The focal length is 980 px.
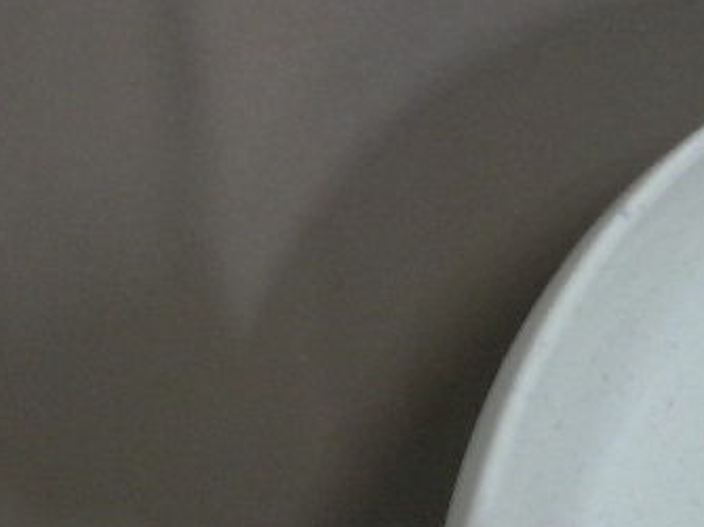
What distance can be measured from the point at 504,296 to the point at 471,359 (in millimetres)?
12

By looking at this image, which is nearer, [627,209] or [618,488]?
[627,209]

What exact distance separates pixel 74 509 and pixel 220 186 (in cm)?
5.3

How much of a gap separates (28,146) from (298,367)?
54mm

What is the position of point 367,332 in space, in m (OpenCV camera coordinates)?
(0.003, 0.011, 0.163)

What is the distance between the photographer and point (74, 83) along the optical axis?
142mm

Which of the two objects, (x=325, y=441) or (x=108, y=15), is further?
(x=325, y=441)

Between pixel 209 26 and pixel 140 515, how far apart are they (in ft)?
0.25

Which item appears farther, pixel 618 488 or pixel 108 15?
pixel 618 488

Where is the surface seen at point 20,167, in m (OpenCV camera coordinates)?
(-0.048, -0.014, 0.142)

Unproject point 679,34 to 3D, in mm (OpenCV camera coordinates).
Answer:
(59, -41, 173)

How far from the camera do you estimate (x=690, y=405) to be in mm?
179

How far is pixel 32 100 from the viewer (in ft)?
0.46

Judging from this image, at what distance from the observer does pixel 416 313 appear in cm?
16.5

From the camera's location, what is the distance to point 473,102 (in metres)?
0.16

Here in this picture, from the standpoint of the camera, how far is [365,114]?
0.16 m

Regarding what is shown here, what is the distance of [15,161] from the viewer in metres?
0.14

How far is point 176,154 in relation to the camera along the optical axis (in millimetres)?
148

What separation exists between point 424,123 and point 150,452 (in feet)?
0.22

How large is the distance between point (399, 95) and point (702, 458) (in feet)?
0.28

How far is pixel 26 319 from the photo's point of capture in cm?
14.6
